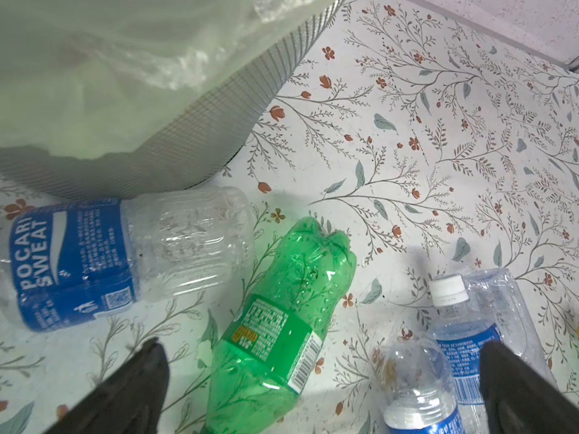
If the robot shifts sideways to the camera's right, does it go toward or away from the blue-labelled bottle at pixel <88, 257>?
Answer:
Away from
If a robot wrongly reported which side of the blue-labelled bottle at pixel <88, 257> the green bottle at pixel <287, 314> is on, what did it report, left or right?
Answer:
Left
